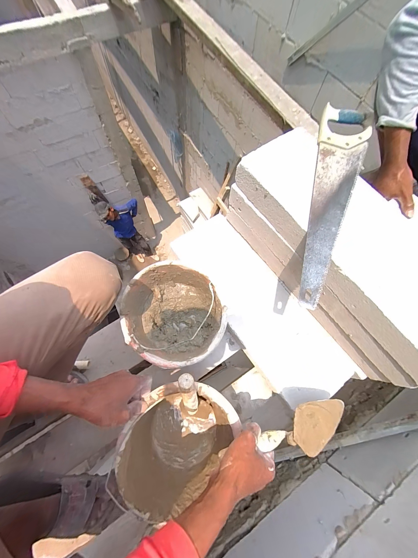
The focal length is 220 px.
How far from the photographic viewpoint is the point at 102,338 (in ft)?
2.140

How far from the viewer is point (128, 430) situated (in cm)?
43.9

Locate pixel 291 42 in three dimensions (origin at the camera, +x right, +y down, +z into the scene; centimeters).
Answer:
(48.5, -139.6, 127.7)

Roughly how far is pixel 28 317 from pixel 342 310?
605 millimetres

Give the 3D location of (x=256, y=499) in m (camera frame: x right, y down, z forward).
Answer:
(0.138, 0.637, 0.626)

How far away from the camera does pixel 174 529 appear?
11.15 inches

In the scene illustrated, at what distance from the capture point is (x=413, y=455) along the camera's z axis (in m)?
0.472

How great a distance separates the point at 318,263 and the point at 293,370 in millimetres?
314

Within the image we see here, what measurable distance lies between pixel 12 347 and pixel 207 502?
0.379 meters

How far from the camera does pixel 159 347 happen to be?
561 millimetres

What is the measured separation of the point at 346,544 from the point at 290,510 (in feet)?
0.571

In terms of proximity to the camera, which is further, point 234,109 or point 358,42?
point 234,109

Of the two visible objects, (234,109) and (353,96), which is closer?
(353,96)

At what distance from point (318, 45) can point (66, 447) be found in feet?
6.397

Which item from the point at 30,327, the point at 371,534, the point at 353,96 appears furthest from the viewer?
the point at 353,96

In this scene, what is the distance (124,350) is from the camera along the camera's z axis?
64.7 centimetres

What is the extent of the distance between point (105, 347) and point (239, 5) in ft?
8.056

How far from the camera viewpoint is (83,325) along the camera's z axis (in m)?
0.394

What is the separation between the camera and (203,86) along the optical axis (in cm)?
211.1

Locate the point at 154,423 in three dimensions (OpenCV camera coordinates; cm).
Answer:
(-14.0, 36.8, 55.2)

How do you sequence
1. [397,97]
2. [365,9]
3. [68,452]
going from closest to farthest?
1. [397,97]
2. [68,452]
3. [365,9]

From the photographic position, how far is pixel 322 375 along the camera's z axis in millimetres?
564
